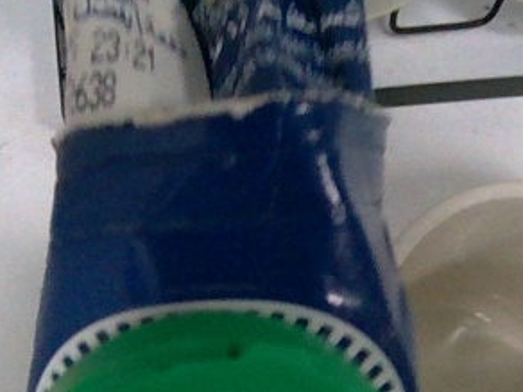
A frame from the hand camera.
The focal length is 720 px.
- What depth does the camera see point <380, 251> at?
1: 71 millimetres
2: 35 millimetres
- 1
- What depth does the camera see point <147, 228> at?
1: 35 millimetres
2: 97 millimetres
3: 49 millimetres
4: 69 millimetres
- 4
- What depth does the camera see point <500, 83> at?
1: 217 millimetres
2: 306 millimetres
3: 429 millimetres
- 2
